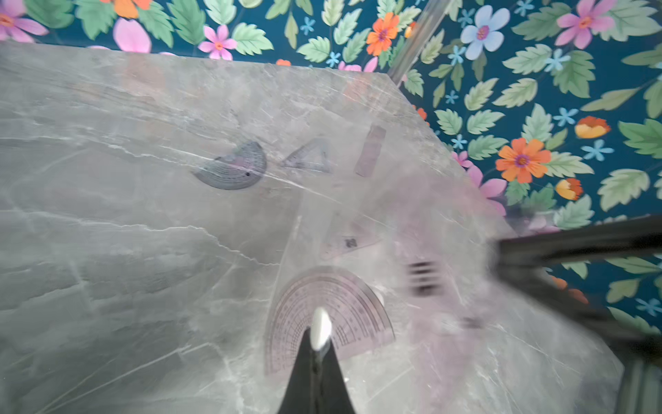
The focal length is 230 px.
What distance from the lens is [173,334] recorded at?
19.3cm

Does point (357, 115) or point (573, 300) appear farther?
point (357, 115)

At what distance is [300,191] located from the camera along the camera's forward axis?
31.7 centimetres

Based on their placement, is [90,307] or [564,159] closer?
[90,307]

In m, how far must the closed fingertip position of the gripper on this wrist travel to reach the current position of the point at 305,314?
0.15

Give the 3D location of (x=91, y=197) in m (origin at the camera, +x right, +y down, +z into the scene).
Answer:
(-0.220, -0.009, 0.221)

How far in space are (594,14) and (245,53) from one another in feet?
1.93

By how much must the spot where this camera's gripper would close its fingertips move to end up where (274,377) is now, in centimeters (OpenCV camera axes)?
(-4.0, 8.9, 10.8)

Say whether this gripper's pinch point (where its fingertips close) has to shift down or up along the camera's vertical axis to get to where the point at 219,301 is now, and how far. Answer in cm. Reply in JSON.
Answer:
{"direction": "down", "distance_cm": 3.2}

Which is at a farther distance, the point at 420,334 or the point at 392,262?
the point at 392,262

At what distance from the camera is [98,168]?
237mm

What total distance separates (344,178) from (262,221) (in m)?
0.15

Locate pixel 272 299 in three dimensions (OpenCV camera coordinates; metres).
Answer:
(-0.048, 0.087, 0.235)

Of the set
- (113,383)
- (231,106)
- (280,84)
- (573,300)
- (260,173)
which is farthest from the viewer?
(280,84)

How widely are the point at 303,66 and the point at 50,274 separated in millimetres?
481

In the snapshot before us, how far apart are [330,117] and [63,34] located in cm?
38.7

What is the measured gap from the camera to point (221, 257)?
0.780 ft

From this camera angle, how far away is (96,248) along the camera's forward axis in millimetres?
203

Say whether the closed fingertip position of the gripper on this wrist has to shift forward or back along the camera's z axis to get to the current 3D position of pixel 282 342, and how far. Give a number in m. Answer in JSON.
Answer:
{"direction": "forward", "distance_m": 0.124}

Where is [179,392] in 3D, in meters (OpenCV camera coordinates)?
(-0.108, 0.133, 0.177)

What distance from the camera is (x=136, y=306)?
193 millimetres

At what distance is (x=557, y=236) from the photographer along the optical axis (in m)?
0.10

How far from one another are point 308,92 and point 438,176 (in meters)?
0.30

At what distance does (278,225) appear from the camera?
0.28 m

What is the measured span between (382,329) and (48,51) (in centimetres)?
51.3

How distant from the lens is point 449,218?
16.04 inches

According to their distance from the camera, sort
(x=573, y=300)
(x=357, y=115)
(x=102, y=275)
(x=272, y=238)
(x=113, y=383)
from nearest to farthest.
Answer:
(x=573, y=300), (x=113, y=383), (x=102, y=275), (x=272, y=238), (x=357, y=115)
